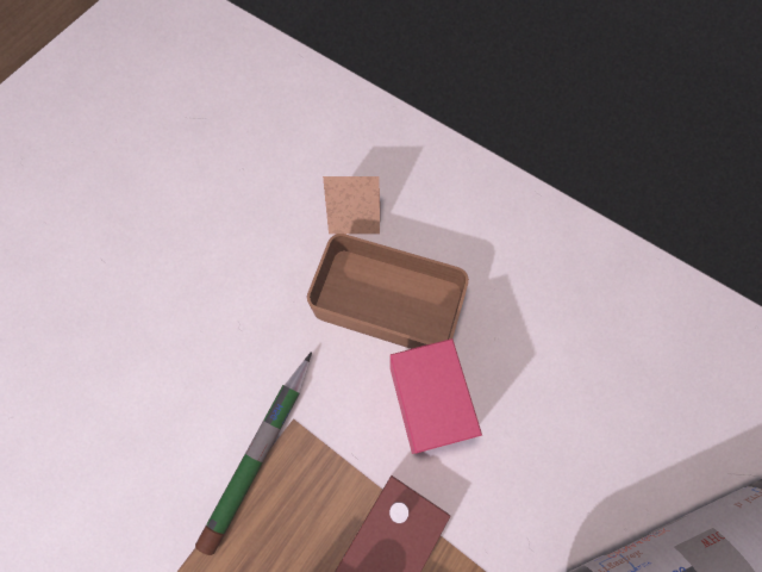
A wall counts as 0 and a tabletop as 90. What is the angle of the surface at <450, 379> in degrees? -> ~90 degrees.
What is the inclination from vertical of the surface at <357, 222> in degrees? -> ~30 degrees.
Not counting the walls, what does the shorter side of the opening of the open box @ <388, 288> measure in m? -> ~0.056 metres.
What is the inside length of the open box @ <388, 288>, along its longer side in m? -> ~0.101 metres.
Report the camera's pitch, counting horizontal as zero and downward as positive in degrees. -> ~71 degrees.
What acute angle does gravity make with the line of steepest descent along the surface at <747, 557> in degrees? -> ~62 degrees.
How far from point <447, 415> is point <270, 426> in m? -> ~0.122 metres.
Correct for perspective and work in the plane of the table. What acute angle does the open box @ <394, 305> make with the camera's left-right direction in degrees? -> ~18 degrees.
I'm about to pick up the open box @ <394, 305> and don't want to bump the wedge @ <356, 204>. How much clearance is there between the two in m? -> ~0.013 metres.
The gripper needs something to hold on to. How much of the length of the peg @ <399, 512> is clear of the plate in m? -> ~0.009 metres.
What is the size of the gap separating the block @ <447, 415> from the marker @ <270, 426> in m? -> ~0.057 metres.
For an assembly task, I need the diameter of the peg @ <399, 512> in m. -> ~0.011 metres.
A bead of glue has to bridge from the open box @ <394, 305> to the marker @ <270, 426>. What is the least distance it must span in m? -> ~0.026 metres.
